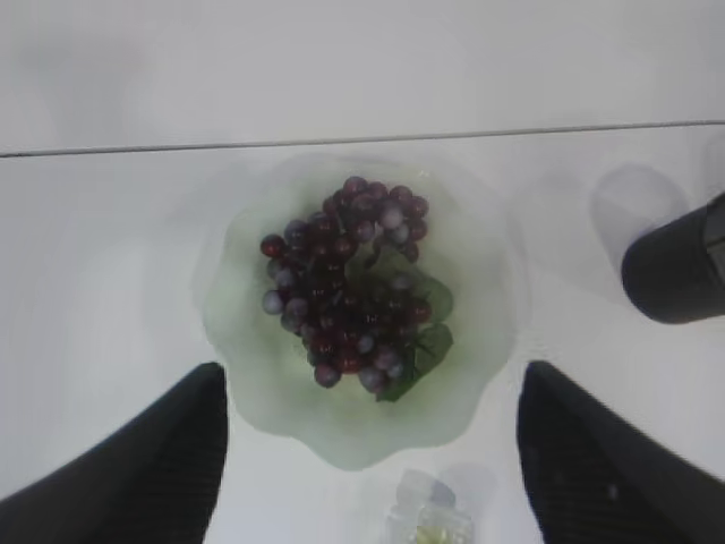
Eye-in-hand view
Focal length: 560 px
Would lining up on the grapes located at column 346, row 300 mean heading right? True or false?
false
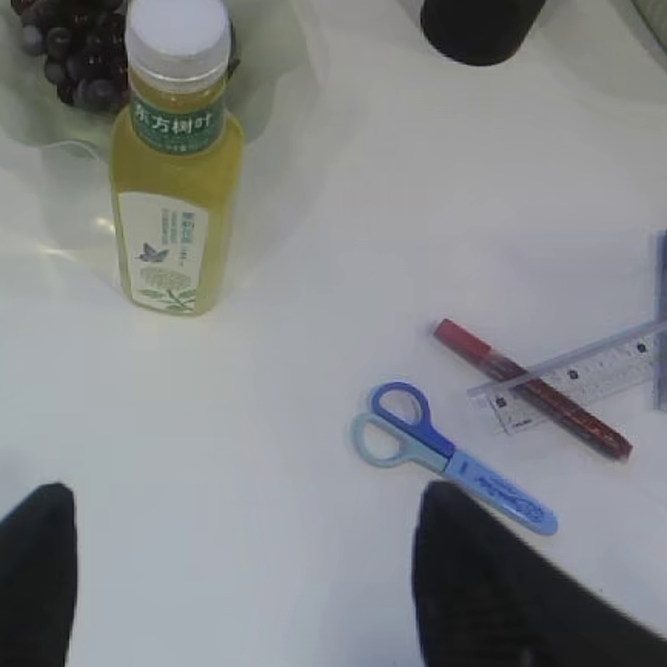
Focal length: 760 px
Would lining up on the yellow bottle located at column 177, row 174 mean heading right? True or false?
false
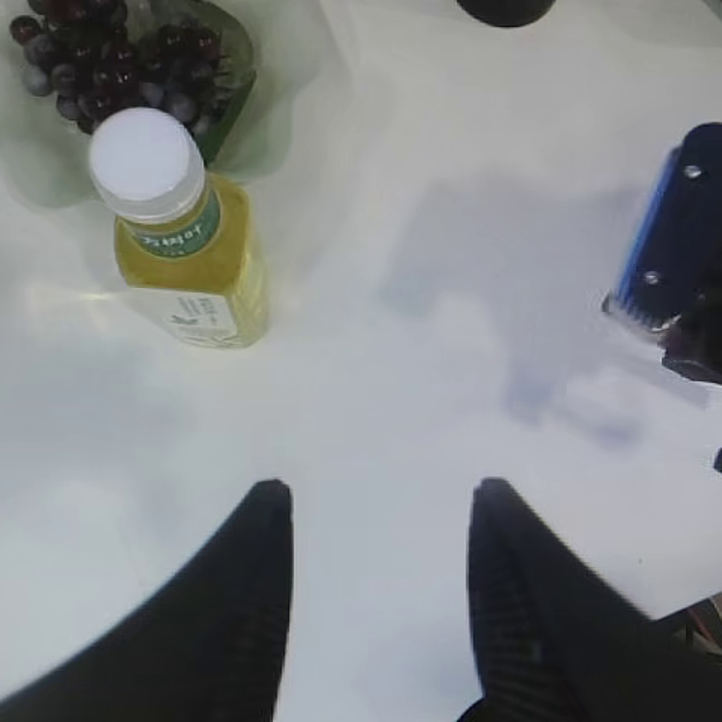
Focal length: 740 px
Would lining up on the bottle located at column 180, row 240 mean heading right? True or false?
false
